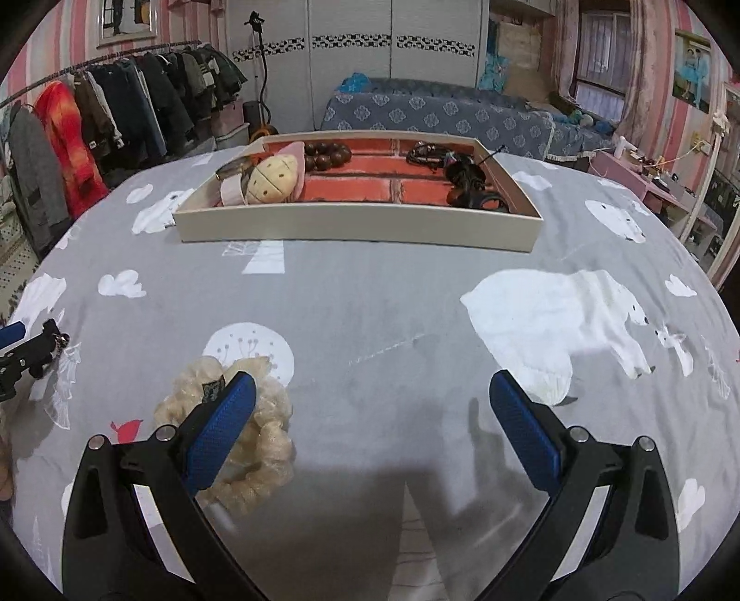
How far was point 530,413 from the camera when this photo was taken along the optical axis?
75 millimetres

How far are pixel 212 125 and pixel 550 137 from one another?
2.744m

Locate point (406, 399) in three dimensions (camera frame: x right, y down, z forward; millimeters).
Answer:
(18, 53, 136)

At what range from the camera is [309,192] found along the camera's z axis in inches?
11.45

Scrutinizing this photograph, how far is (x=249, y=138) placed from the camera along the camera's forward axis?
265.5 cm

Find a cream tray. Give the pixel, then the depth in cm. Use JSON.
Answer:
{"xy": [356, 227], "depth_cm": 21.9}

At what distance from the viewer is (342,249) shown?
0.728 feet

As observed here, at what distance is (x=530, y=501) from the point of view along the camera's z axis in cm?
9.1

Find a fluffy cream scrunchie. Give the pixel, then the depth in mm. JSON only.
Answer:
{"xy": [259, 439], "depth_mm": 99}

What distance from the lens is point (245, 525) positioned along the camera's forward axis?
0.087 m

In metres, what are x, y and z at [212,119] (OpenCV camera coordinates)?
(-1.470, -1.628, 2.005)

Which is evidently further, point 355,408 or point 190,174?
point 190,174

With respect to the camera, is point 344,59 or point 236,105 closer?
point 236,105

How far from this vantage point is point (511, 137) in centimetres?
128.3

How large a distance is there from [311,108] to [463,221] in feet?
11.511

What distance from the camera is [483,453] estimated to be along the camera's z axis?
113 mm

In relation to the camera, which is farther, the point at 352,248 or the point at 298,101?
the point at 298,101

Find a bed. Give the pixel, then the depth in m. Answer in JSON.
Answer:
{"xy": [440, 116], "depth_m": 1.246}

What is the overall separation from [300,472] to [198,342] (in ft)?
0.347

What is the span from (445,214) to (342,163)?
197 millimetres
